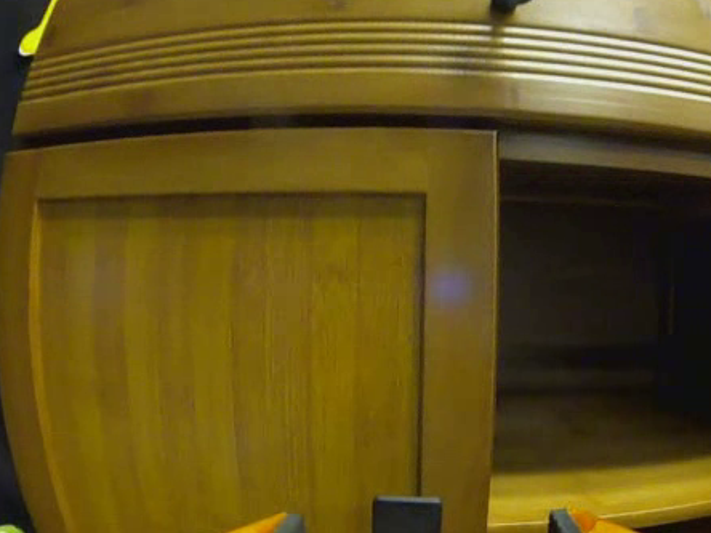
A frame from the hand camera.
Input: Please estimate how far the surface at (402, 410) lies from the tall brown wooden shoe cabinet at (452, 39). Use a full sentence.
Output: From the surface at (402, 410) to the tall brown wooden shoe cabinet at (452, 39) it is 20.8 cm.
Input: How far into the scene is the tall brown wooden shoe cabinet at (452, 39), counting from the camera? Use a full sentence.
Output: In this image, the depth of the tall brown wooden shoe cabinet at (452, 39) is roughly 22.9 cm.
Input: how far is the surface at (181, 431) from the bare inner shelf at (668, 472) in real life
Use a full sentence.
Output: A straight line from the bare inner shelf at (668, 472) to the surface at (181, 431) would be 30.8 cm long.
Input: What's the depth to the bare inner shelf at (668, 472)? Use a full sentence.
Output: The bare inner shelf at (668, 472) appears at a camera distance of 27.3 cm.
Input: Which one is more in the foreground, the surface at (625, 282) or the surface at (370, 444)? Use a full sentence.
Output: Comparing the surface at (625, 282) with the surface at (370, 444), the nearer to the camera is the surface at (370, 444).
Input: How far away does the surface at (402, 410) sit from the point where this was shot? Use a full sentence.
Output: The estimated depth of the surface at (402, 410) from the camera is 23.1 cm.
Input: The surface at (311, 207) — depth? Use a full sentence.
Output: The depth at the surface at (311, 207) is 23.6 cm.
